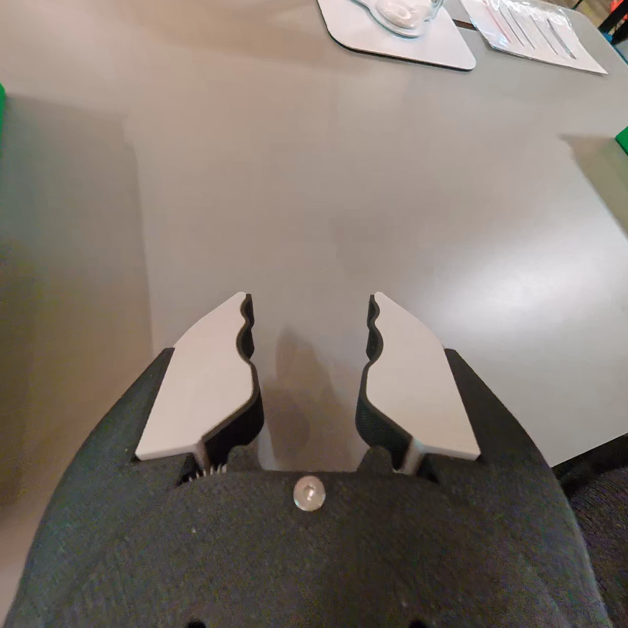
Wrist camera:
> Report the depth value at pixel (391, 266). Answer in centimetres. Roughly is fine. Just the number.
22
> depth from camera for pixel (458, 58)
Answer in centimetres. Roughly is fine. Just the number.
37
> Depth of pixel (183, 274) from the viewer, in centimetres? Roughly is fine. Just the number.
18
> Taking depth into account, what's the distance between pixel (605, 8) and pixel (183, 274), in centimetres? Roughly is fine. Just the number.
576
> Any idea how far pixel (458, 58) is from pixel (393, 293), in centimetres? Roughly is fine. Just the number.
40
> depth check: pixel (605, 8) beyond pixel (26, 539)? (yes/no)
yes
> Tell me how far into the scene pixel (571, 342) sits, measured from the camera. Answer in centimetres. Roughly is fine. Just the number.
24
> Work out how far pixel (393, 293) is from the camera's viewpoint. Answer in centimetres. Roughly is fine. Just the number.
21
